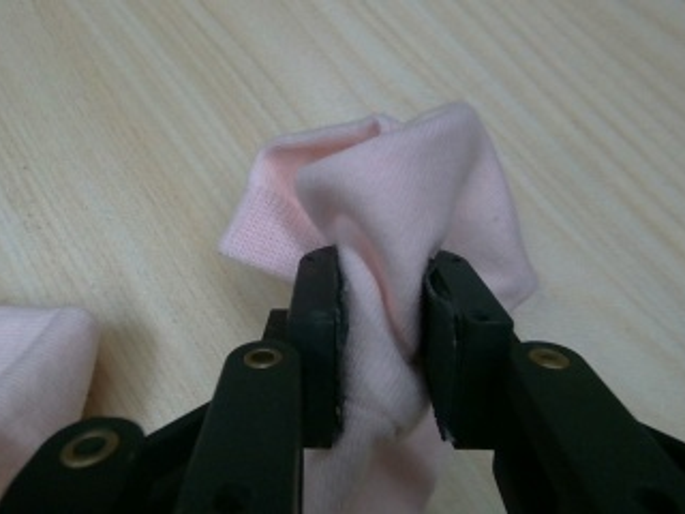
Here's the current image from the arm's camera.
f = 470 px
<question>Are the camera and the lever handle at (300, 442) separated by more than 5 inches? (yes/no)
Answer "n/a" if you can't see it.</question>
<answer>n/a</answer>
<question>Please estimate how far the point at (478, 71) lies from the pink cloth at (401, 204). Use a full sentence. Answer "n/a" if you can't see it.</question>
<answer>The actual distance between the point at (478, 71) and the pink cloth at (401, 204) is close to 3.5 inches.</answer>
